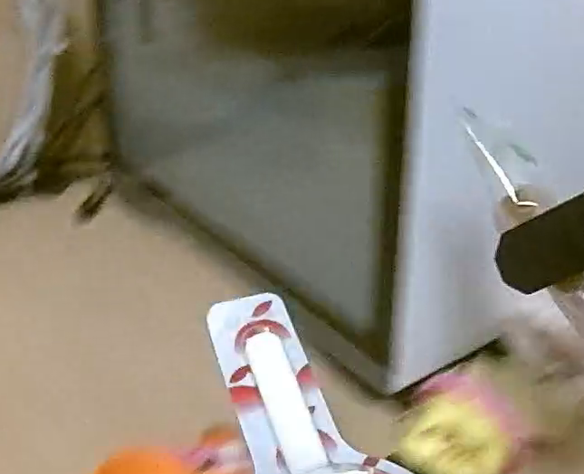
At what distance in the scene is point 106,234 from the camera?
52.0 centimetres

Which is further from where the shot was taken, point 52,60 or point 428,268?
point 52,60

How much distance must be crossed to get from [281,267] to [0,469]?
18.6cm

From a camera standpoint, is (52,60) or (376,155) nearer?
(376,155)

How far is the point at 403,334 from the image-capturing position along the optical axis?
31.4 centimetres

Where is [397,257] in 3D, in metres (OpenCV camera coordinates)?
(0.045, 0.008, 0.300)

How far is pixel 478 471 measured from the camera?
0.857 ft

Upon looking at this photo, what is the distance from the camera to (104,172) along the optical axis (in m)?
0.607

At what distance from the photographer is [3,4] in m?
0.533

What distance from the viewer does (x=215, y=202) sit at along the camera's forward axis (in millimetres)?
442

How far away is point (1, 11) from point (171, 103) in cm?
21.2

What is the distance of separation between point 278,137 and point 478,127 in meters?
0.109

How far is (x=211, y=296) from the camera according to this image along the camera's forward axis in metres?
0.436

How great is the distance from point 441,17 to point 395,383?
16.8 centimetres

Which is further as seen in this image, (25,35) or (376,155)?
(25,35)

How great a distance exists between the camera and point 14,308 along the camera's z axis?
43.1 cm

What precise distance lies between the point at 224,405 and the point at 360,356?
7.3 centimetres

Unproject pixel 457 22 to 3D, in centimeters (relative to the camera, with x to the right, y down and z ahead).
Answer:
(6.3, -8.7, 26.3)

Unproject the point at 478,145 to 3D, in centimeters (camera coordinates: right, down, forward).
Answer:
(8.0, -4.2, 29.7)

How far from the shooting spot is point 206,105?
1.376 feet

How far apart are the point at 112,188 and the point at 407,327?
357mm
